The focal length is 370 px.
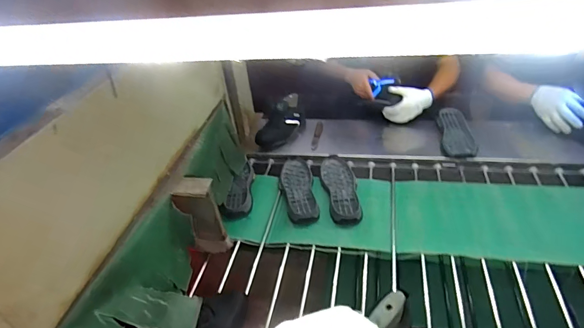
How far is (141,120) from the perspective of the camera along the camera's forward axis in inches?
30.78

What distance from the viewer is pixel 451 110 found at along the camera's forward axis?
1.32 m

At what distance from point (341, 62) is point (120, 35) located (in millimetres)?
1386

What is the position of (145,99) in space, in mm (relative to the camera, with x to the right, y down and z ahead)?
(-314, -138, 793)

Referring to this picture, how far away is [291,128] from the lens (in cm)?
135.8

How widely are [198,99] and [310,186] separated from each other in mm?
427

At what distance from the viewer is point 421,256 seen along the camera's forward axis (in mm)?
923

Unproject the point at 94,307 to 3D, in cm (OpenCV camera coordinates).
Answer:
(-34.5, 25.1, 64.5)

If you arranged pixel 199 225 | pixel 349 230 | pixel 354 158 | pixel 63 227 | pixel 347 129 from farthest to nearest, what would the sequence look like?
1. pixel 347 129
2. pixel 354 158
3. pixel 349 230
4. pixel 199 225
5. pixel 63 227

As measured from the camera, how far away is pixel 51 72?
2.328ft

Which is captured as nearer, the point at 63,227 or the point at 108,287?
the point at 63,227

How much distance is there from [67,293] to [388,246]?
709 mm

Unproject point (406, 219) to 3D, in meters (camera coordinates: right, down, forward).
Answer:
(0.315, 0.153, 1.016)

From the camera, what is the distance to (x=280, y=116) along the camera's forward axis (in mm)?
1331

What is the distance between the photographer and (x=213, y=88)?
1.11 meters

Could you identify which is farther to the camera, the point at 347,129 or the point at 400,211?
the point at 347,129

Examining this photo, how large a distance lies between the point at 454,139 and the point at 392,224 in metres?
0.41

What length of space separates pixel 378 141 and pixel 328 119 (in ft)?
0.69

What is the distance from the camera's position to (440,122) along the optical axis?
51.22 inches

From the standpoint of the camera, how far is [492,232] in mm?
920

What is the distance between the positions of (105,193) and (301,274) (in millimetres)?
491

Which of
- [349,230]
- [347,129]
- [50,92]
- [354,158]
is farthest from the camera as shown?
[347,129]
